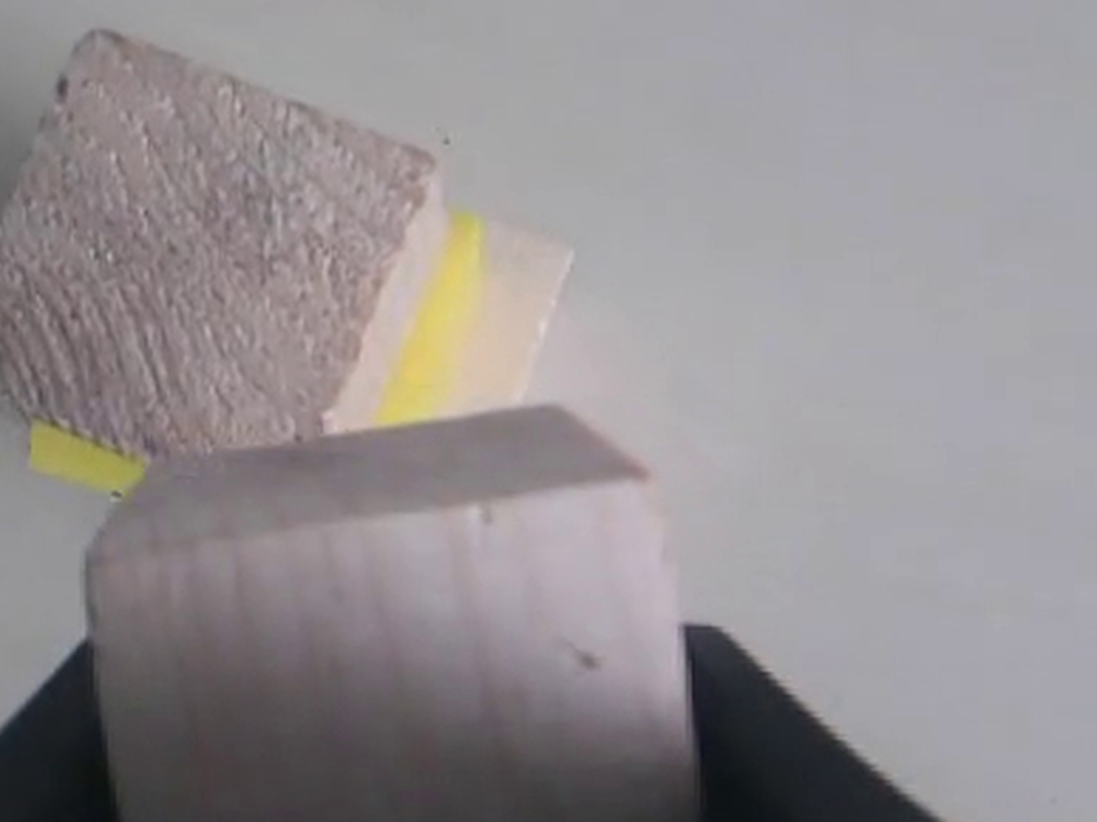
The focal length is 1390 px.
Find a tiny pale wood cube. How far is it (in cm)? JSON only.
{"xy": [214, 256], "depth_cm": 17.7}
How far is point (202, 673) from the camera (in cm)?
9.3
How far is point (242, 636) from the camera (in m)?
0.093
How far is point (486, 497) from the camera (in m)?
0.096
